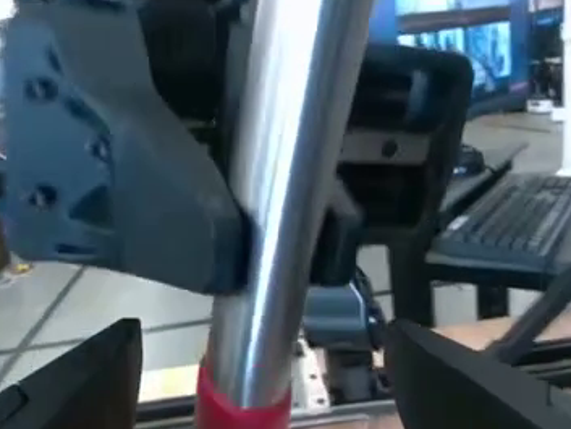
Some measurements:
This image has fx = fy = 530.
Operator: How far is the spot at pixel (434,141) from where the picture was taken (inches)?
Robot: roughly 6.9 inches
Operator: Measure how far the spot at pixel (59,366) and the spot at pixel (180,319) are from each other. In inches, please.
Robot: roughly 120.0 inches
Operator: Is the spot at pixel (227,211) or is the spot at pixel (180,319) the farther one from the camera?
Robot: the spot at pixel (180,319)
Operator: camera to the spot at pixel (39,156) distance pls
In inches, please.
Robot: roughly 4.5 inches
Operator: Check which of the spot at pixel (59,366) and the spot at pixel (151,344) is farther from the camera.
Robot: the spot at pixel (151,344)
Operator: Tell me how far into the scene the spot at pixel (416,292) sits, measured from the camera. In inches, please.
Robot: roughly 38.1 inches
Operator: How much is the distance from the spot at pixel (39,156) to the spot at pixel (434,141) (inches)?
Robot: roughly 4.7 inches
